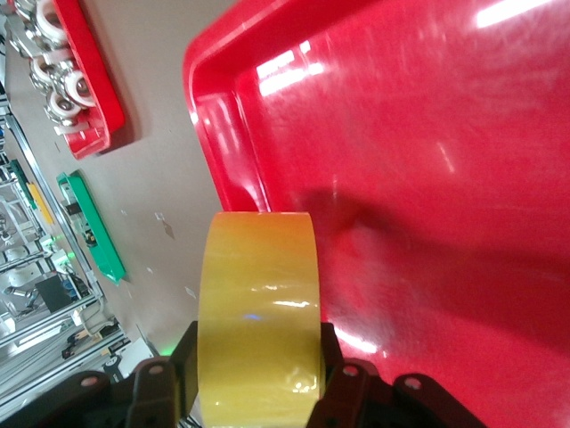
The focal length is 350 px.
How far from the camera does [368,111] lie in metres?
0.171

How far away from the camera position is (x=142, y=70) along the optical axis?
0.355 meters

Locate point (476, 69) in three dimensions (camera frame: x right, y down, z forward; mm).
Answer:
(72, -55, 129)

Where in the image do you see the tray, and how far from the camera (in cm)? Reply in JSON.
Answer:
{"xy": [427, 178], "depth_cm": 16.2}

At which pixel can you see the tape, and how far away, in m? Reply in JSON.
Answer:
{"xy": [258, 293], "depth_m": 0.130}

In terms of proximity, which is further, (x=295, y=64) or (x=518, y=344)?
(x=295, y=64)

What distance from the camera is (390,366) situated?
0.783 feet

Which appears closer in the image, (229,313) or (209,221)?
(229,313)

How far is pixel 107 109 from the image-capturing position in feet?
1.378

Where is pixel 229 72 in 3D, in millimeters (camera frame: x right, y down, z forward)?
(-38, -94, 226)

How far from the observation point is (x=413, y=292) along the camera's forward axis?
0.197m

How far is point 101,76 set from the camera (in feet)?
1.376

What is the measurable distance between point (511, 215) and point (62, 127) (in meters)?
0.660

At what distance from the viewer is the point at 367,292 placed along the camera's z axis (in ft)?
0.743

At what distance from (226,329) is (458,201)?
115 millimetres

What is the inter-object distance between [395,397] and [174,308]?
0.636 meters

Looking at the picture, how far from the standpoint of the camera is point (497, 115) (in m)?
0.130

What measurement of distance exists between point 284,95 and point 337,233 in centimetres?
9.3
